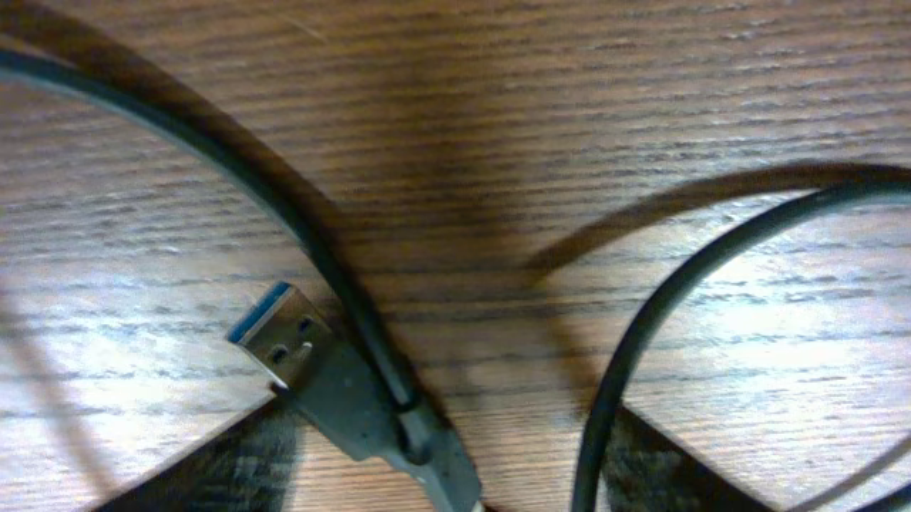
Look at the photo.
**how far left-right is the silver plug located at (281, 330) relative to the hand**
left by 3.0 cm

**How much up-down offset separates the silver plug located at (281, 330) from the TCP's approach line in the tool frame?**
up by 2.5 cm

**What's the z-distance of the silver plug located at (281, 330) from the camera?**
8.1 cm

